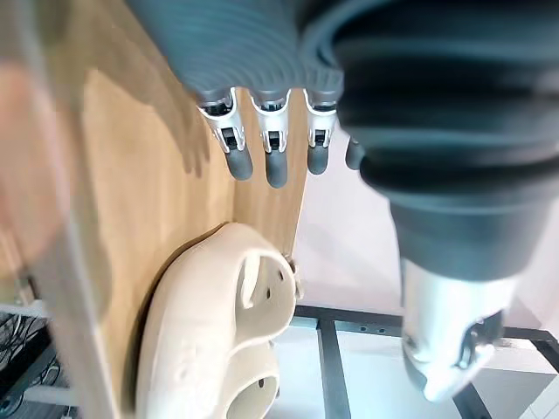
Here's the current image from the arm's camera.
From the cream slipper near (219, 341) to the spot at (479, 111) it is 14.1cm.
Along the camera's viewing axis, the cream slipper near (219, 341) is 13.7cm out.
In the depth comparison of the spot at (72, 228) and the spot at (101, 379), the closer one is the spot at (72, 228).
The nearer to the camera, of the spot at (527, 83) and the spot at (29, 216), is the spot at (527, 83).
The spot at (479, 111) appears at a camera distance of 4.6cm.
